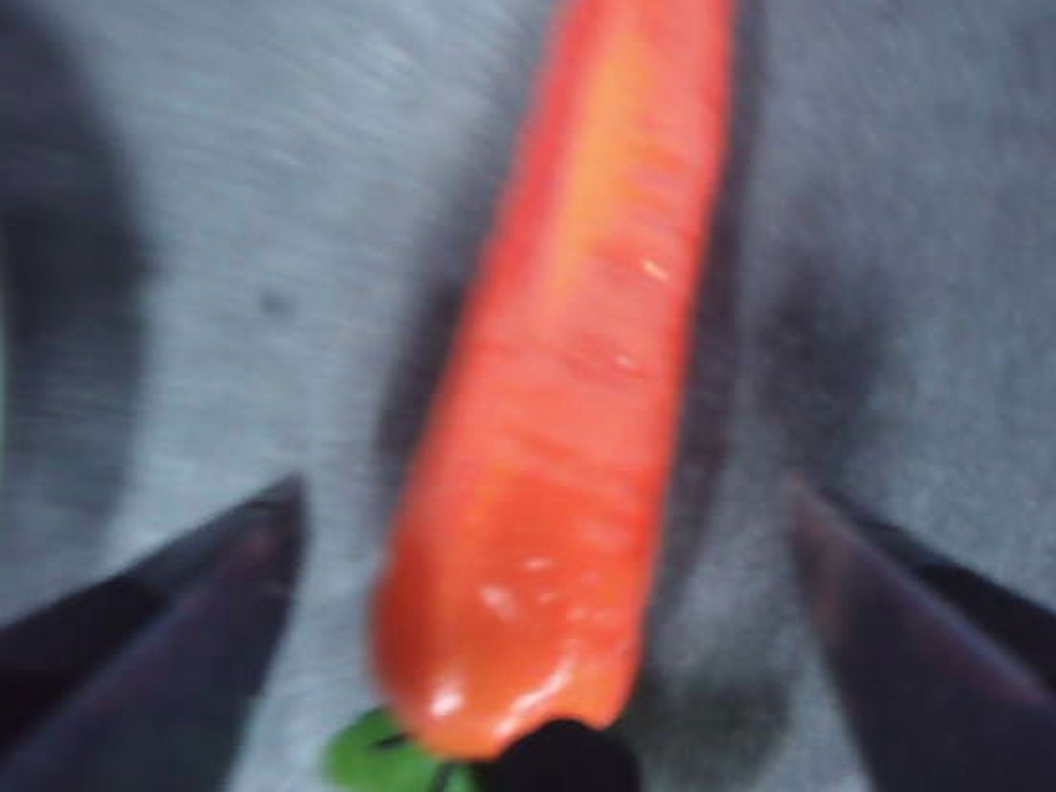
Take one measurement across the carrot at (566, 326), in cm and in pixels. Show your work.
Physical size ≈ 3.4 cm
Opposite edges: (466, 307), (691, 351)
Size in pixels = √((691 - 466)² + (351 - 307)²) = 229 px
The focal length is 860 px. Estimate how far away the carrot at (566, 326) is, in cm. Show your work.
Depth = focal length × physical size / size in pixels = 860 × 3.4 / 229 = 12.8 cm
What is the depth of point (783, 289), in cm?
14.3
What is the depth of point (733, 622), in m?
0.14
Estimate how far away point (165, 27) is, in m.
0.16
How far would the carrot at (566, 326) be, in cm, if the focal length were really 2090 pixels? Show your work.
Depth = focal length × physical size / size in pixels = 2090 × 3.4 / 229 = 31.0 cm
